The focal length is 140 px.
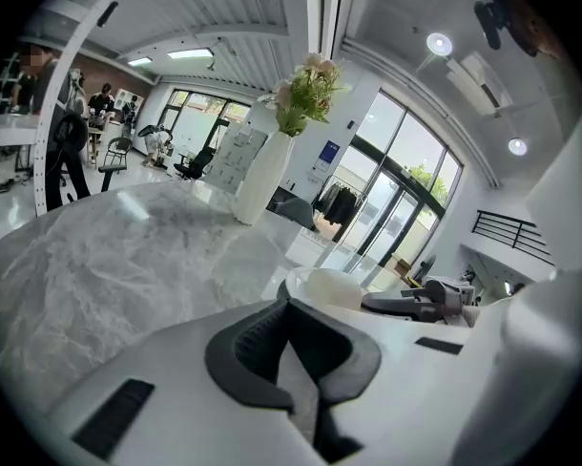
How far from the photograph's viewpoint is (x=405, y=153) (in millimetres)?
2870

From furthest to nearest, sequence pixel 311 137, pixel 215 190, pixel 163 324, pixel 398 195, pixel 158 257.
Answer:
pixel 398 195 → pixel 311 137 → pixel 215 190 → pixel 158 257 → pixel 163 324

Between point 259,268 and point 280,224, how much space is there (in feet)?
0.883

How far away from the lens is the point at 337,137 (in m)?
2.738

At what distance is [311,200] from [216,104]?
3759 millimetres

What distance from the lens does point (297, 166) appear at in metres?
2.972

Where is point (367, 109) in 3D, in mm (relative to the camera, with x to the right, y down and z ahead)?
(1799, -2838, 2494)

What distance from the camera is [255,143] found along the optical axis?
2.531m

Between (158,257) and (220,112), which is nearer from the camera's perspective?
(158,257)

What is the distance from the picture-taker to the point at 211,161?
2.662m

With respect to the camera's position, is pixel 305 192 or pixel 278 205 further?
pixel 305 192

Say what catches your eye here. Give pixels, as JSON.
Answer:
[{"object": "plate", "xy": [325, 285]}]

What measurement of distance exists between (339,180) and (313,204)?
2.737 feet

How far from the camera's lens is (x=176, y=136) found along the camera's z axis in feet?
10.046

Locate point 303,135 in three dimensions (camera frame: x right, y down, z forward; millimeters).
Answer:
(293, -2129, 2778)

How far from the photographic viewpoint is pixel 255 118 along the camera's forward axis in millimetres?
2733

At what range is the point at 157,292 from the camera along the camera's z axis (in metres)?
0.090

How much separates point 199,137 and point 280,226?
14.606 ft
